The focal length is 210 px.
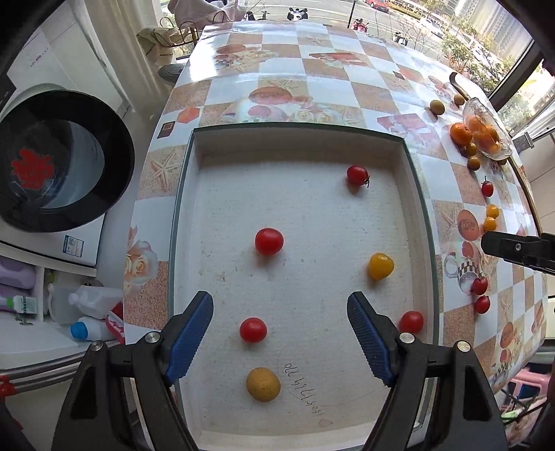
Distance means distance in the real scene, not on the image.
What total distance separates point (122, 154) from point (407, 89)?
1.999 feet

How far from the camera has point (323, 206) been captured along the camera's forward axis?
0.610 feet

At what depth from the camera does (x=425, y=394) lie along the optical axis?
0.389 ft

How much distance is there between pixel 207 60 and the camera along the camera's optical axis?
0.250 meters

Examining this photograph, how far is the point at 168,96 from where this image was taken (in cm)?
76.2

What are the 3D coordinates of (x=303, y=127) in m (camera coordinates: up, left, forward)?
(0.100, -0.022, 0.176)

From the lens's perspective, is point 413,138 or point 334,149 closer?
point 334,149

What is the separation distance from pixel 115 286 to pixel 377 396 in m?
0.933

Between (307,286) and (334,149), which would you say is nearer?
(307,286)

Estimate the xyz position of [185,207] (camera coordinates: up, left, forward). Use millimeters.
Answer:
(24, 78, 164)

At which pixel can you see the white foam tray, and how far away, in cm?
(399, 153), 18.4 cm

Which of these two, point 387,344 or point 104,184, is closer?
point 387,344

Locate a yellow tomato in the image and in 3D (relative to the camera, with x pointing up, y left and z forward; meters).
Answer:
(381,265), at (-0.023, -0.081, 0.157)

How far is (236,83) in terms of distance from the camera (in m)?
0.230

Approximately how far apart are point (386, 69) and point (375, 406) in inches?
19.35

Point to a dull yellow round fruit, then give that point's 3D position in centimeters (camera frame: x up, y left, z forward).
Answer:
(263, 384), at (-10.5, 1.2, 12.6)

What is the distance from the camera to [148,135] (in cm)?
85.6

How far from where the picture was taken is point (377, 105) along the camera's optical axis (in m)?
0.230

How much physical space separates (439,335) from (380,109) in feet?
0.942

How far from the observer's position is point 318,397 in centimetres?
14.3
